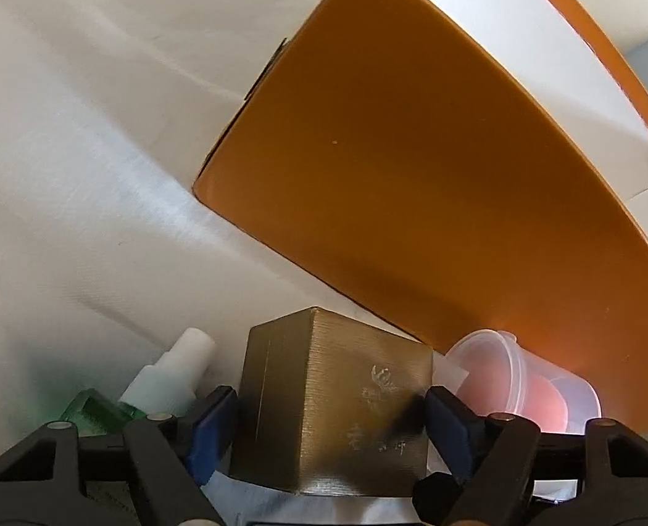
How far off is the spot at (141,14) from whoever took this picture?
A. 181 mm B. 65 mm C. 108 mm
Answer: A
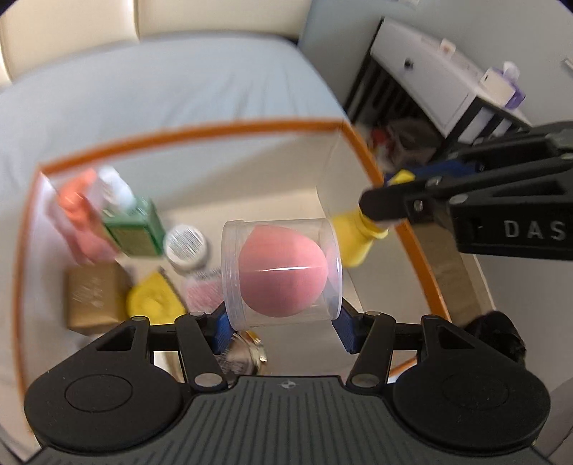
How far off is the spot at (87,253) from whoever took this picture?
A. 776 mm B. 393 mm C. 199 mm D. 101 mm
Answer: C
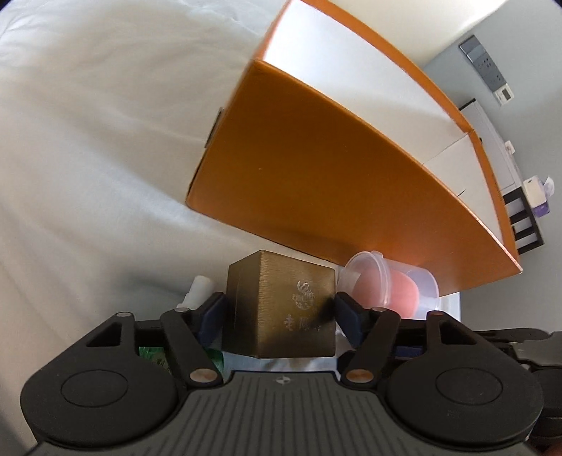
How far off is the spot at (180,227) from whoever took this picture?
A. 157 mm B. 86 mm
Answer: A
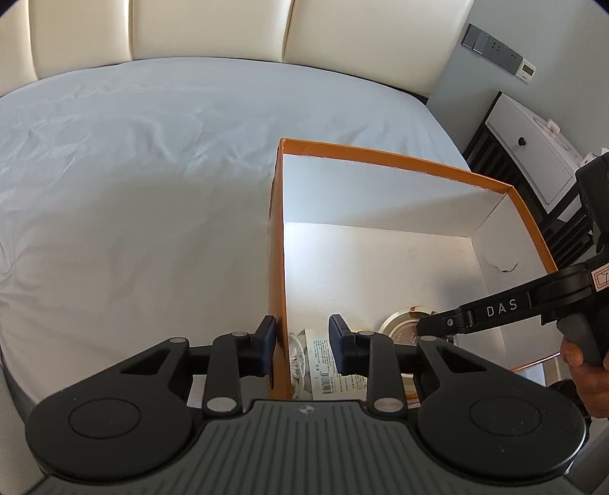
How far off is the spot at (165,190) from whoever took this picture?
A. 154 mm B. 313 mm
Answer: B
